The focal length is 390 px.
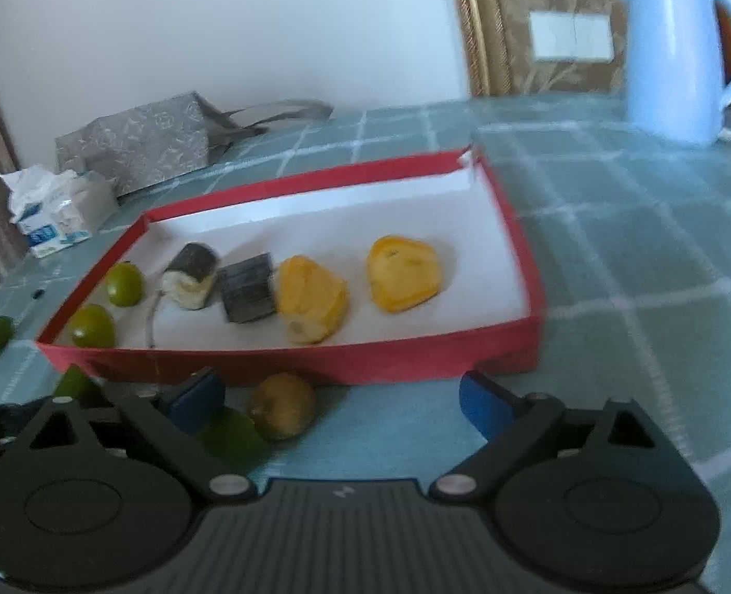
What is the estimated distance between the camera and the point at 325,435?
0.529 feet

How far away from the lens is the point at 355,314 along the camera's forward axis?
8.49 inches

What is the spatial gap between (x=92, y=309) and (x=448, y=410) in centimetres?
23.2

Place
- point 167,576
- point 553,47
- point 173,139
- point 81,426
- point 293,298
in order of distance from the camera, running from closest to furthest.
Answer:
point 167,576
point 81,426
point 293,298
point 173,139
point 553,47

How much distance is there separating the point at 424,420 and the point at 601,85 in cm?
73.6

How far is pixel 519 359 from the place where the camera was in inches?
6.25

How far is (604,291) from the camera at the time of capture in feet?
0.624

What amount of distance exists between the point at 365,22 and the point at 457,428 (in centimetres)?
72.7

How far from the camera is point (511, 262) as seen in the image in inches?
8.38

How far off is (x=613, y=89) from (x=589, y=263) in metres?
0.613

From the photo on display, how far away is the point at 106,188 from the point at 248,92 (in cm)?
38.3

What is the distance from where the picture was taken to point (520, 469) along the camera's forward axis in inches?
2.60

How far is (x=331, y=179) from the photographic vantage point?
0.308 meters

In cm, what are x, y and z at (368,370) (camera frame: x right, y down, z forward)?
(0.2, 3.2, 16.6)

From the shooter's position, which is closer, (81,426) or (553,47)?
(81,426)

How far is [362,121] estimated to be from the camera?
521mm

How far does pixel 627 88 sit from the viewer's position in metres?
0.373

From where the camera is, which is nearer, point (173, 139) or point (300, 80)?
point (173, 139)

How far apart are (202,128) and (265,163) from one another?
11.9 centimetres

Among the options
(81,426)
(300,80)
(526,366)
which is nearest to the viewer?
(81,426)

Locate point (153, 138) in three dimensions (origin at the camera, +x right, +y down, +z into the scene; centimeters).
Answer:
(-30.5, -22.8, 46.3)

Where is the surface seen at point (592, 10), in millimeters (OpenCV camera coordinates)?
(423, -508, 462)

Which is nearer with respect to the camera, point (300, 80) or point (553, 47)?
point (553, 47)
